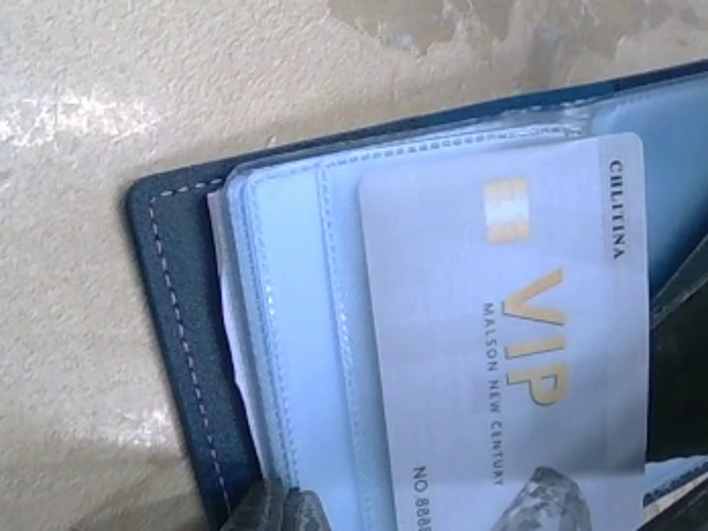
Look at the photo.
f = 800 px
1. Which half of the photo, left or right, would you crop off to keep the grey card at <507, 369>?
left
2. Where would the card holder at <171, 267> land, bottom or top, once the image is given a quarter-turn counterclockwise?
bottom
